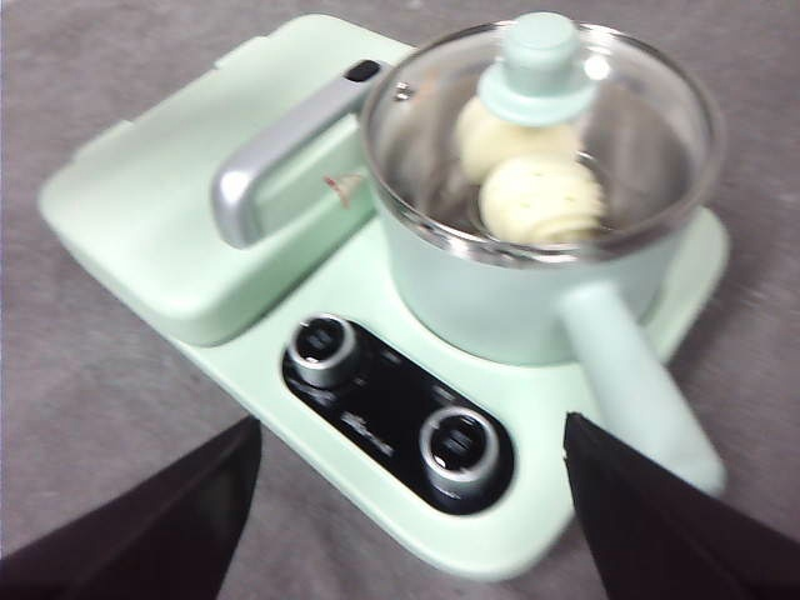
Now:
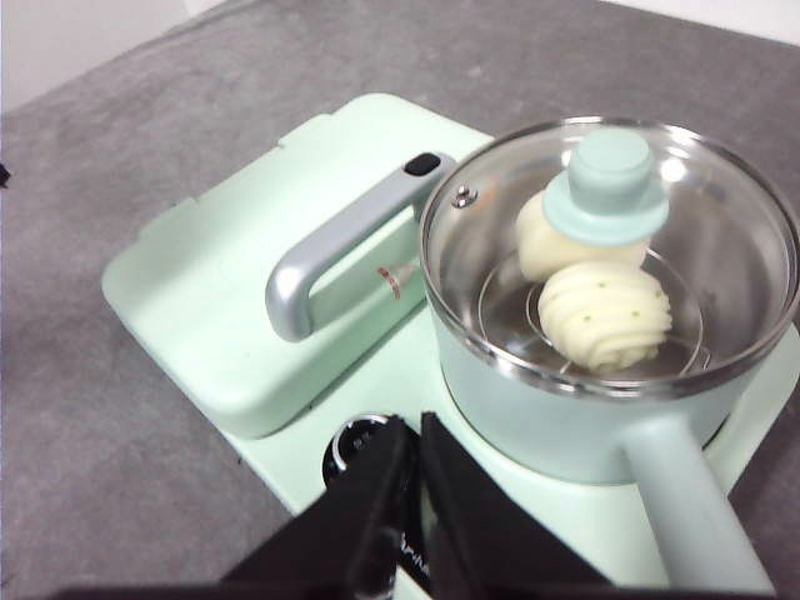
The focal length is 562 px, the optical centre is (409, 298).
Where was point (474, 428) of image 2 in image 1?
[424, 324]
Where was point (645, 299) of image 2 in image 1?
[577, 185]
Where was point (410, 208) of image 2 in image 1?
[354, 117]
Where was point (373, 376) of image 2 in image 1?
[325, 284]
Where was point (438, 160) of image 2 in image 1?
[378, 67]
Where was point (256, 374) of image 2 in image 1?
[208, 280]
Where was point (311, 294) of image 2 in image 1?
[259, 202]
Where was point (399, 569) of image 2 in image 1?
[358, 451]
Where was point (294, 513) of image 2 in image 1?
[256, 413]
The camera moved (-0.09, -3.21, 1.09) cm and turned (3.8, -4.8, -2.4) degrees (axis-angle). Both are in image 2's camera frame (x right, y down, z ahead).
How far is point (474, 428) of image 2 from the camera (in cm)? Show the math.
In image 1: (424, 324)
Lens distortion: small
Corrected for the turn = (424, 324) rotated by (-3.8, 4.8, 2.4) degrees = (470, 363)
Disparity in y = 363 − 428 = -65 px
Pixels from centre = 363 − 298 = 65 px
Depth = (focal length × move down − pixels from centre × move ahead) / disparity = (562 × (-3.21) − 65 × 1.09) / (-65) = (-1804.02 − 70.85) / (-65) = -1874.87 / (-65) = 28.8 cm
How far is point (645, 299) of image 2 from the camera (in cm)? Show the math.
In image 1: (577, 185)
Lens distortion: small
Corrected for the turn = (577, 185) rotated by (-3.8, 4.8, 2.4) degrees = (632, 229)
Disparity in y = 229 − 299 = -70 px
Pixels from centre = 229 − 298 = -69 px
Depth = (focal length × move down − pixels from centre × move ahead) / disparity = (562 × (-3.21) − (-69) × 1.09) / (-70) = (-1804.02 − (-75.21)) / (-70) = -1728.81 / (-70) = 24.7 cm
